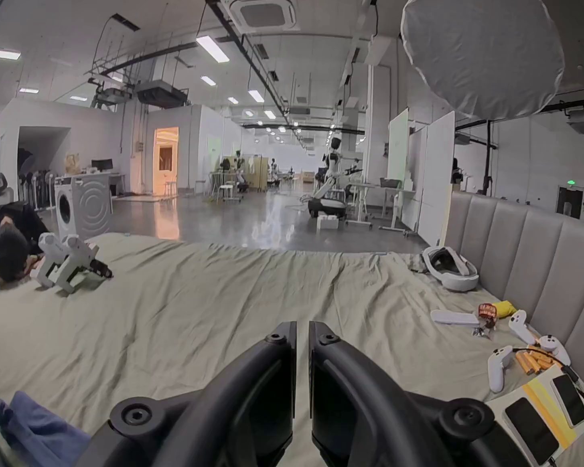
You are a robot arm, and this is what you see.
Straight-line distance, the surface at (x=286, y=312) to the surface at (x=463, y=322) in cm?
The surface at (x=286, y=312) and the surface at (x=463, y=322) are 50 centimetres apart.

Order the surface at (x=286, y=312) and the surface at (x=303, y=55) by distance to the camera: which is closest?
In the comparison between the surface at (x=286, y=312) and the surface at (x=303, y=55), the closer to the camera is the surface at (x=286, y=312).

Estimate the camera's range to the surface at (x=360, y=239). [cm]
The surface at (x=360, y=239) is at a depth of 311 centimetres.

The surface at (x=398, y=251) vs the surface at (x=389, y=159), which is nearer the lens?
In this photo, of the surface at (x=398, y=251) and the surface at (x=389, y=159), the one closer to the camera is the surface at (x=398, y=251).

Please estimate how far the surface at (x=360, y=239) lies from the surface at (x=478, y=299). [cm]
Measured point to point, the surface at (x=360, y=239) and the surface at (x=478, y=299) are 254 centimetres apart.

